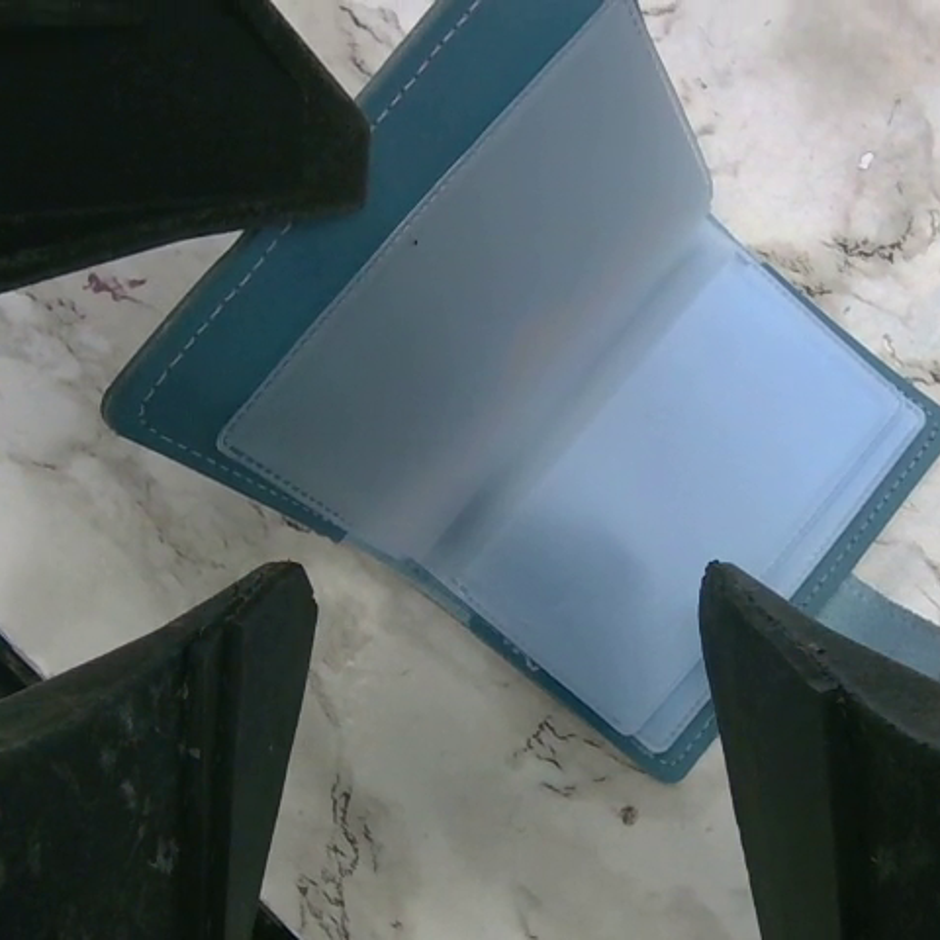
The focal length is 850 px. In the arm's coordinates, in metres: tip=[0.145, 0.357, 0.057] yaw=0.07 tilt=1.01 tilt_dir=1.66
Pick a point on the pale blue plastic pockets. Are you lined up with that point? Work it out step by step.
Pale blue plastic pockets: pixel (559, 392)
Spot straight below the gripper: (513, 585)
Gap right in the image ≈ 0.010 m
Gap up in the image ≈ 0.040 m
Image right, in the arm's axes = (cos(yaw), sin(yaw)) = (cos(0.07), sin(0.07)) = (0.998, 0.070)
Image up, in the arm's axes = (-sin(yaw), cos(yaw)) = (-0.070, 0.998)
Move = gap right · image right + gap up · image up = 0.010 · (0.998, 0.070) + 0.040 · (-0.070, 0.998) = (0.007, 0.041) m
Goal = tip + move = (0.145, 0.357) + (0.007, 0.041) = (0.152, 0.398) m
Distance to move = √(0.007² + 0.041²) = 0.042 m
Lined up (within 0.02 m)? 0.042 ≥ 0.02, so no
